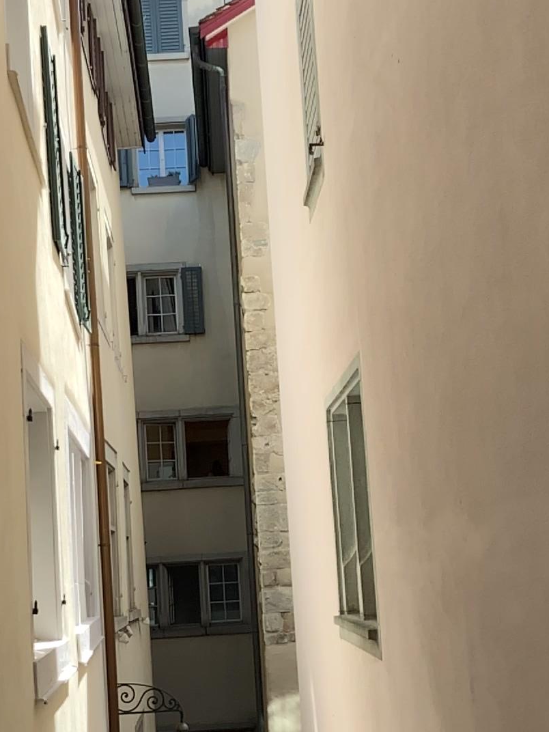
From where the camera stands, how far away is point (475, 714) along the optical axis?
3327 millimetres

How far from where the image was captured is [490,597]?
313 cm

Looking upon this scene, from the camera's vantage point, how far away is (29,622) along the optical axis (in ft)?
15.8

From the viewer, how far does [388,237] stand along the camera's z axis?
4.40m

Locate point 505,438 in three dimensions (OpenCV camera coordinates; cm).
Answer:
(61, 19, 291)

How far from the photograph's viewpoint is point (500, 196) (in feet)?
9.24

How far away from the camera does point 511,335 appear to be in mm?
2812

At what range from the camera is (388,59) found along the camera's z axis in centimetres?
428

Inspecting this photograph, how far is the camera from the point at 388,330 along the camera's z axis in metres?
4.53

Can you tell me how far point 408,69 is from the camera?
387cm
